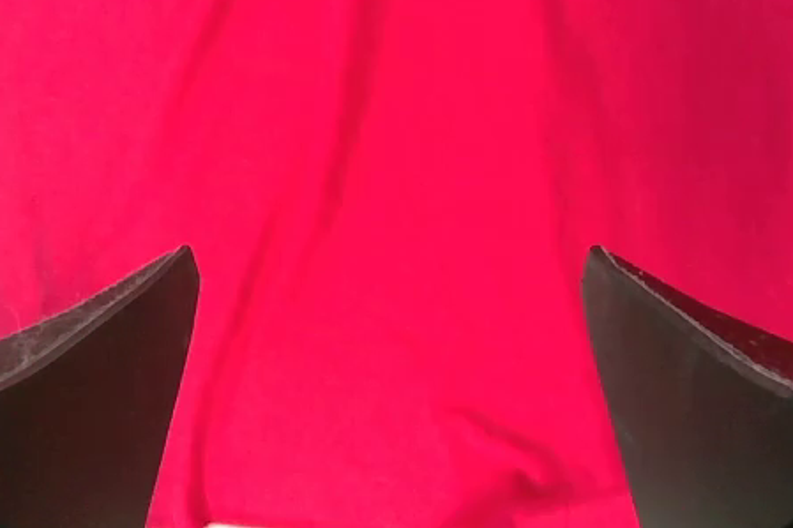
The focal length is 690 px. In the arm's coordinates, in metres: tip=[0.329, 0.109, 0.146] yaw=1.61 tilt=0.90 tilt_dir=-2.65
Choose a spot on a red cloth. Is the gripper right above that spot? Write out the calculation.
Red cloth: pixel (389, 29)
Spot straight below the gripper: (553, 201)
Gap right in the image: about -0.068 m
Gap up in the image: about 0.069 m
Image right, in the arm's axes = (cos(yaw), sin(yaw)) = (cos(1.61), sin(1.61)) = (-0.039, 0.999)
Image up, in the arm's axes = (-sin(yaw), cos(yaw)) = (-0.999, -0.039)
Move = gap right * image right + gap up * image up = -0.068 * (-0.039, 0.999) + 0.069 * (-0.999, -0.039) = (-0.066, -0.071) m
Target = tip + move = (0.329, 0.109) + (-0.066, -0.071) = (0.263, 0.038) m
Distance to move = sqrt((-0.066)^2 + (-0.071)^2) = 0.097 m
Lined up (within 0.02 m)? 0.097 >= 0.02, so no
